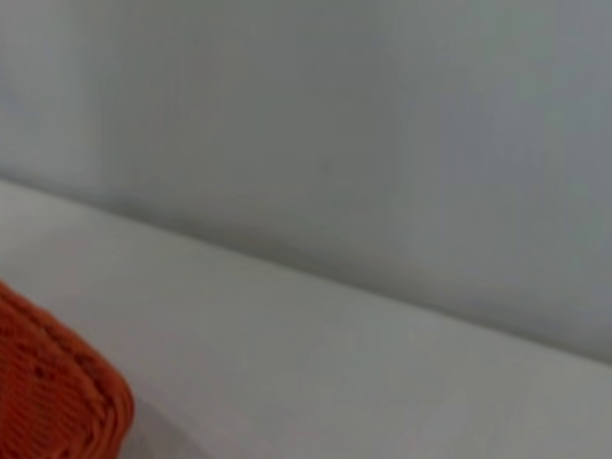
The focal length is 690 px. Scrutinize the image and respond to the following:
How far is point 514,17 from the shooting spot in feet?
1.209

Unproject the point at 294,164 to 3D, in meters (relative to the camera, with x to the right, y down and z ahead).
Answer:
(-0.008, -0.047, 0.503)

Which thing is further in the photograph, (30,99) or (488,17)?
(30,99)

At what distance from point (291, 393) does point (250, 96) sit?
0.666 ft

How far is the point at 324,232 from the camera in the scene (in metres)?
0.524

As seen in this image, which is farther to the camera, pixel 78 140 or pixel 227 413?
pixel 78 140

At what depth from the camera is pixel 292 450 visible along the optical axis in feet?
1.261

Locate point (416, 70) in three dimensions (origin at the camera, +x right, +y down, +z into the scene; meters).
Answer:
(0.065, -0.094, 0.414)

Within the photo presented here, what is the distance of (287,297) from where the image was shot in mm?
498

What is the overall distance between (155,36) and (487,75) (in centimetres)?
23.3

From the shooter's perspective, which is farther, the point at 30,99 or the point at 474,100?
the point at 30,99

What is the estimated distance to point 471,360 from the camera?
43.9 cm

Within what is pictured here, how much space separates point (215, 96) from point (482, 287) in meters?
0.229

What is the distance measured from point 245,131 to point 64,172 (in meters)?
0.216

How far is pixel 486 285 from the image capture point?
476mm

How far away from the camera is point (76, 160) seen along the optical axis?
609 millimetres

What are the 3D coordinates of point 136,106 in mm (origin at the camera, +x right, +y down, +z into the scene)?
(-130, -94, 534)

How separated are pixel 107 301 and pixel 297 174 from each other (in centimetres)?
16.6

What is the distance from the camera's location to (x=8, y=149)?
660 mm

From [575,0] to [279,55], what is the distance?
0.607 ft

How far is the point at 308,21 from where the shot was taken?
1.422ft
